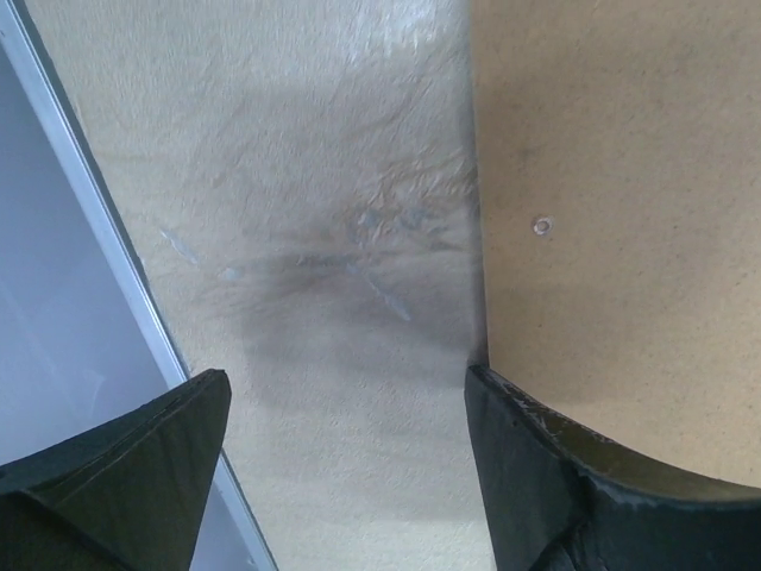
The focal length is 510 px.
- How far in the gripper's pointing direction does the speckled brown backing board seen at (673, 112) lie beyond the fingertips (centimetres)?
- Looks like 1.8 centimetres.
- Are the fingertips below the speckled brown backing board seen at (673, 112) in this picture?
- Yes.
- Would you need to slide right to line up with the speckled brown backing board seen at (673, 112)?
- yes
